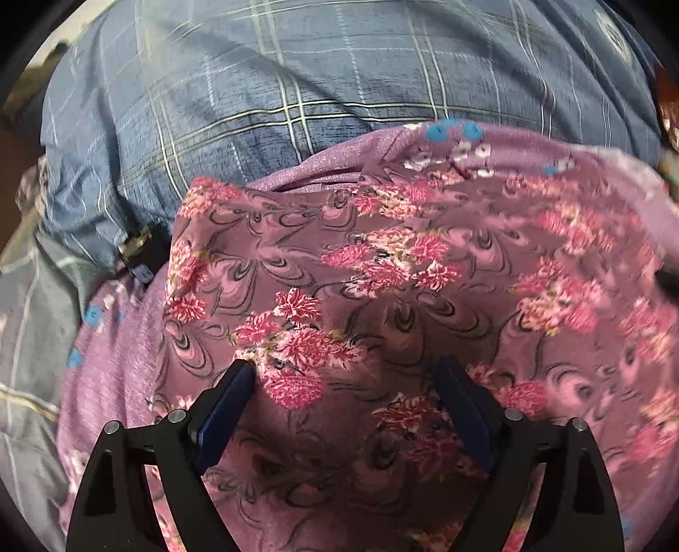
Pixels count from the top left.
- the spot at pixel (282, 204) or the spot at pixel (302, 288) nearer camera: the spot at pixel (302, 288)
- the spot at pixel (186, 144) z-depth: 0.22 m
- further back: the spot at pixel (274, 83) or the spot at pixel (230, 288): the spot at pixel (274, 83)
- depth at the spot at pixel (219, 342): 0.13 m
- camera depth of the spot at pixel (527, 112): 0.20 m
